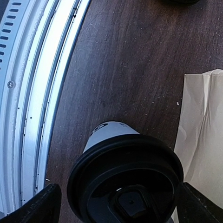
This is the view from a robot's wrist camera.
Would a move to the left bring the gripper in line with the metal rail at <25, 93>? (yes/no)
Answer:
Yes
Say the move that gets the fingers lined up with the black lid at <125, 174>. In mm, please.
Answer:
Right by 4mm / up by 16mm
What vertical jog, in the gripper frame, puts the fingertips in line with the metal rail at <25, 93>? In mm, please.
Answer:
Up by 32mm
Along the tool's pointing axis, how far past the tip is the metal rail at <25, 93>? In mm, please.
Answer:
Approx. 122mm
